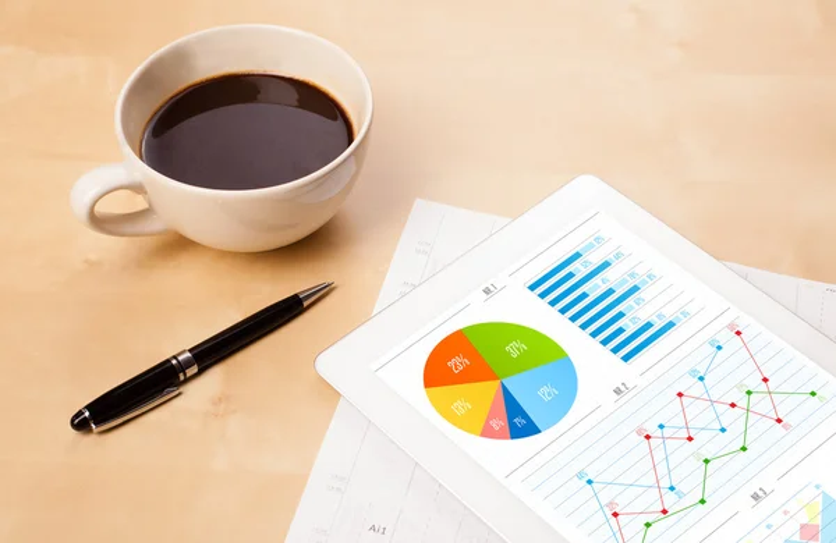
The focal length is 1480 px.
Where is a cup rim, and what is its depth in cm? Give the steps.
Position in the image: (245, 190)
Endpoints: (114, 114), (374, 112)
Size in the image = √((374 − 114)² + (114 − 112)²) = 260 px
Actual size ≈ 10.4 cm
Depth = focal length × actual size ÷ size in the image = 1480 × 10.4 ÷ 260 = 59.2 cm
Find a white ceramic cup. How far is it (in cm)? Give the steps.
Position in the image: (227, 206)
Endpoints: (80, 217), (364, 75)
Size in the image = √((364 − 80)² + (217 − 75)²) = 318 px
Actual size ≈ 13.1 cm
Depth = focal length × actual size ÷ size in the image = 1480 × 13.1 ÷ 318 = 61.0 cm
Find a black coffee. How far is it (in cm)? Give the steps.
Position in the image: (245, 132)
Endpoints: (142, 141), (349, 124)
Size in the image = √((349 − 142)² + (141 − 124)²) = 208 px
Actual size ≈ 8.7 cm
Depth = focal length × actual size ÷ size in the image = 1480 × 8.7 ÷ 208 = 61.9 cm
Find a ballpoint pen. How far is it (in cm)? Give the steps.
Position in the image: (187, 366)
Endpoints: (73, 428), (332, 283)
Size in the image = √((332 − 73)² + (428 − 283)²) = 297 px
Actual size ≈ 11.9 cm
Depth = focal length × actual size ÷ size in the image = 1480 × 11.9 ÷ 297 = 59.3 cm
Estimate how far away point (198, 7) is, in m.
0.758
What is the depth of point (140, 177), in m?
0.591
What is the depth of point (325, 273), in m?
0.637
